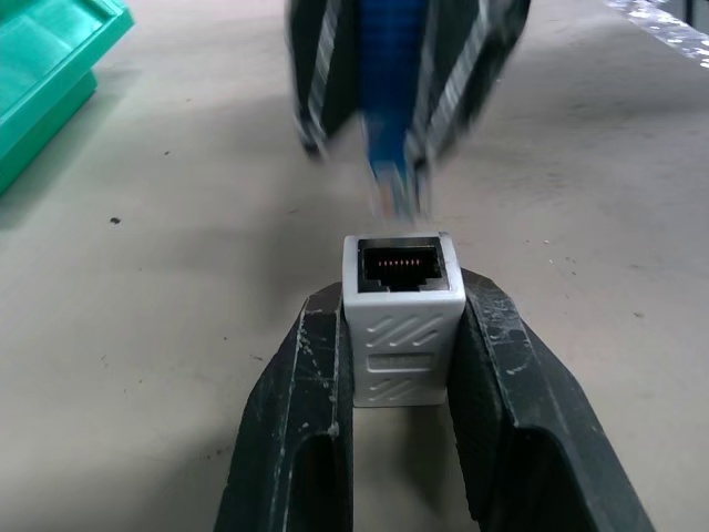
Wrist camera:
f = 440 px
Give me the depth of the white coupler at x=401, y=317.
About 76mm

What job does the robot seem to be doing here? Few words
Plugging a cable into a socket

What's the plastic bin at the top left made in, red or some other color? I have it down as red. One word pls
Green

How far away does the point at x=75, y=476 sit from the point where this was shot?
About 83mm

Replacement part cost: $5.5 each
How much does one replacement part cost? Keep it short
$5.5 each

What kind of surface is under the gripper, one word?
Tabletop

